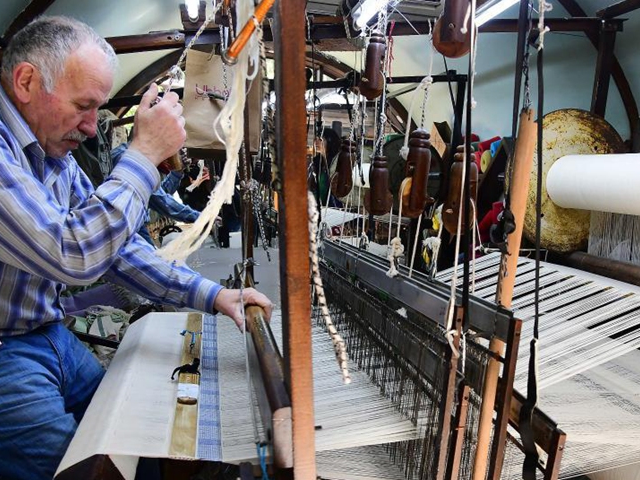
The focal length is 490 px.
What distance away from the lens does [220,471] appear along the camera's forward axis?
1.19m

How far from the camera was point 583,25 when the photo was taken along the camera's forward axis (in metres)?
3.10

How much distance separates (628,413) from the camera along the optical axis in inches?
56.3

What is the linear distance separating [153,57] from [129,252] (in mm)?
5613

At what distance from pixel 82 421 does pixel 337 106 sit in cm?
439

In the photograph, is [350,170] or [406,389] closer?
[406,389]

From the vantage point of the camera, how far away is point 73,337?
4.81 feet

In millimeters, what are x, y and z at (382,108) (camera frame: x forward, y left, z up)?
(1663, -209, 443)

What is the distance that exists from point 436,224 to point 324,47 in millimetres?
1185

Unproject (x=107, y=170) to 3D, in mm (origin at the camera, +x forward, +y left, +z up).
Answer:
(3253, 1428, 467)

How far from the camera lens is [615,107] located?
3309mm

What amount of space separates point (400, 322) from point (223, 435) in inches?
20.1

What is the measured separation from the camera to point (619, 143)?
2573mm

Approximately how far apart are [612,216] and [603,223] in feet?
0.19

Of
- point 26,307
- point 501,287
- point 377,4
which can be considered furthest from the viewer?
point 377,4

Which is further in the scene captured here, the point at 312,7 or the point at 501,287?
the point at 312,7

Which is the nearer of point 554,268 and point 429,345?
point 429,345

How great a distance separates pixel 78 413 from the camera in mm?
1352

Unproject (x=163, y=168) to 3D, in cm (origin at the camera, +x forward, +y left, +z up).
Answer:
(187, 60, 27)

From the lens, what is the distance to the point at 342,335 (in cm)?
159

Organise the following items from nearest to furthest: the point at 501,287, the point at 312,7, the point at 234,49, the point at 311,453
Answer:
the point at 234,49
the point at 311,453
the point at 501,287
the point at 312,7

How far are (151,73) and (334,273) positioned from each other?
5.72m

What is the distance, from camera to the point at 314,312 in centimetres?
179
